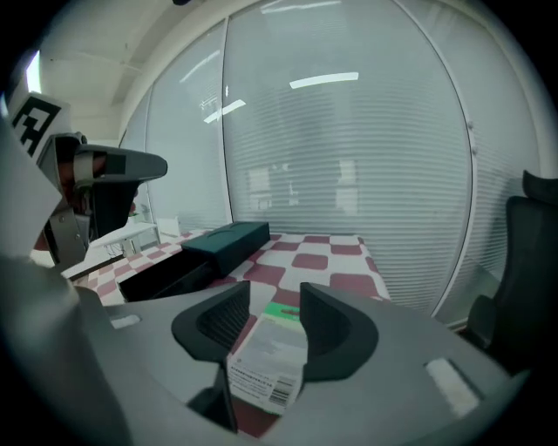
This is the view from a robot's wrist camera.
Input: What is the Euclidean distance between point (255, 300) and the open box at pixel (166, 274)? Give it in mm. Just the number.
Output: 228
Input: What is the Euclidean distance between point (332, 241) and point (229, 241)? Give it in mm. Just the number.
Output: 298
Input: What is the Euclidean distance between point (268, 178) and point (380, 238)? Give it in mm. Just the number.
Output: 475
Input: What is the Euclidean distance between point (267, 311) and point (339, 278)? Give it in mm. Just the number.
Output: 147
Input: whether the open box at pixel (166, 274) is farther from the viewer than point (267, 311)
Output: yes
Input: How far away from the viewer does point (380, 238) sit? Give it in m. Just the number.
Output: 0.404
